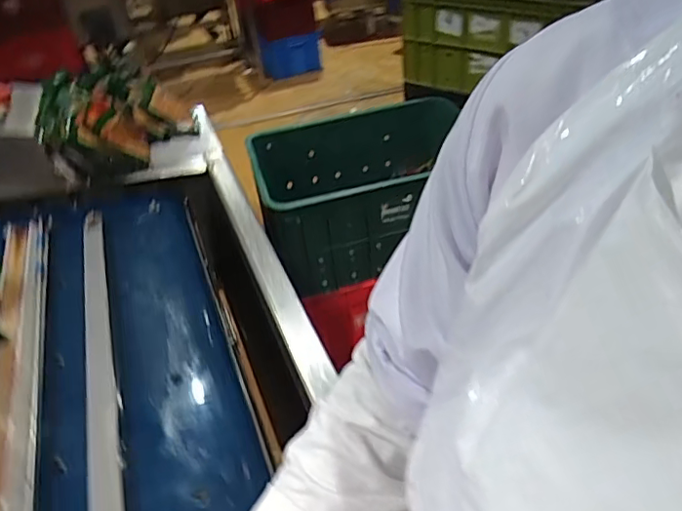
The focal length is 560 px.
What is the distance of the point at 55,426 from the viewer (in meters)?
0.61

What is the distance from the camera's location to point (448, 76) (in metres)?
1.48

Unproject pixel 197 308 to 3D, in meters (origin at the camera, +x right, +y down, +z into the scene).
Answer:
(-0.208, 0.077, 0.809)

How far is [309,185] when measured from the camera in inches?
57.58

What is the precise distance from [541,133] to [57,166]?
37.62 inches

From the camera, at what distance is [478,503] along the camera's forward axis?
0.20m

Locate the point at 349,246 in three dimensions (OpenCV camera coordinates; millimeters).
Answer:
(19, -20, 1178)

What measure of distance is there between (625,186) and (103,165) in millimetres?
980

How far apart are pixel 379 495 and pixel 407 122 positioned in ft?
4.03

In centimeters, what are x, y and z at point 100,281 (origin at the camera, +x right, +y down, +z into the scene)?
(-34.9, 3.8, 81.2)

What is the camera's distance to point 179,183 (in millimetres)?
1050

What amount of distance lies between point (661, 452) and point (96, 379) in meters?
0.62

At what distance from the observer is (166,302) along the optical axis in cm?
79.5

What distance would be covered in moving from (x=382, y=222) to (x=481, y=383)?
96.6 centimetres

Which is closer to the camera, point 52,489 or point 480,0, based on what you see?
point 52,489

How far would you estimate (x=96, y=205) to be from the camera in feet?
3.21

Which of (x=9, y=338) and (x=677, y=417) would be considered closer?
(x=677, y=417)

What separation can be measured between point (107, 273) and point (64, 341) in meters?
0.16

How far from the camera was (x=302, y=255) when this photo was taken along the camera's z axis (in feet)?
3.73

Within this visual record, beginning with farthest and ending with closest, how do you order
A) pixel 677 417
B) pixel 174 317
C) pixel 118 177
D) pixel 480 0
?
pixel 480 0
pixel 118 177
pixel 174 317
pixel 677 417

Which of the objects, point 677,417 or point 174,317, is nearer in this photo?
point 677,417

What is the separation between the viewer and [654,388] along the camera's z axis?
0.15 metres

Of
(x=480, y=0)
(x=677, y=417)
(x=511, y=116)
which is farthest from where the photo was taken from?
(x=480, y=0)
